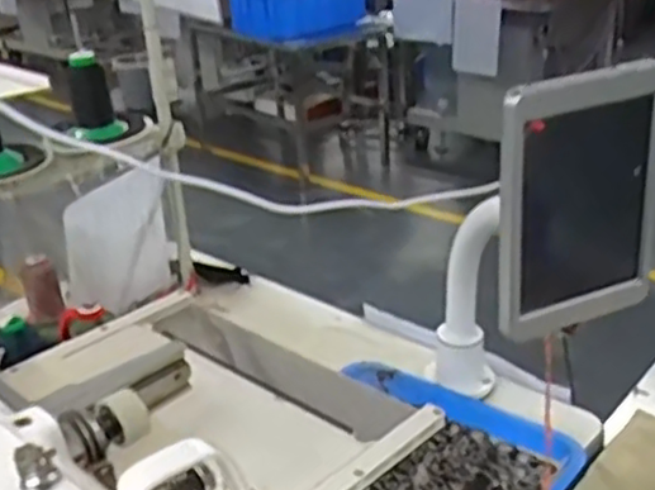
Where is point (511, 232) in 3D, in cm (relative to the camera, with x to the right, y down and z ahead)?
(14.2, -1.0, 64.5)

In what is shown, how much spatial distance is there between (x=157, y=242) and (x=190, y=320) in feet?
0.786

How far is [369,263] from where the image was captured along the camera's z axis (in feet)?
8.240

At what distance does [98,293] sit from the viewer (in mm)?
1012

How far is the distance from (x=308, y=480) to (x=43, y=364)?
0.299 metres

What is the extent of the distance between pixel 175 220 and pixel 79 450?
2.681 ft

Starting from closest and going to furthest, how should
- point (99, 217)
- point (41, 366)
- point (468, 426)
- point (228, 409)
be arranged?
point (228, 409) → point (41, 366) → point (468, 426) → point (99, 217)

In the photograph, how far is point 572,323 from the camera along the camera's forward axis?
0.706 meters

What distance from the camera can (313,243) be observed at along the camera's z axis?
2.626m

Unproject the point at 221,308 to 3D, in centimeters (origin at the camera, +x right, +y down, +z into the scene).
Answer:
(-14.0, 8.4, 109.6)

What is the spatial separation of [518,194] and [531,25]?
6.699 feet

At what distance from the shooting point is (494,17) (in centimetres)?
253.1

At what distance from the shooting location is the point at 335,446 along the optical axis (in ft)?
2.165

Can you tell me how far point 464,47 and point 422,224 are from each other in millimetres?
717

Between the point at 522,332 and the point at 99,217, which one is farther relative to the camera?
the point at 99,217

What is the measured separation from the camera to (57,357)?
77.5 cm

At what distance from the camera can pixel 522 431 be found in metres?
0.823

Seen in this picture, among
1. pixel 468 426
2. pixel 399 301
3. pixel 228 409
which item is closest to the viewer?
pixel 228 409

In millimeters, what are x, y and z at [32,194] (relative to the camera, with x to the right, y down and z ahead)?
(-322, -55, 910)

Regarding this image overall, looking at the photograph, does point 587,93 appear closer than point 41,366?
Yes

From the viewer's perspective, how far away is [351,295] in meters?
2.499

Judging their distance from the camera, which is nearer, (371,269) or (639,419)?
(639,419)

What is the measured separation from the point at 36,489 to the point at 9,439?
0.029 metres
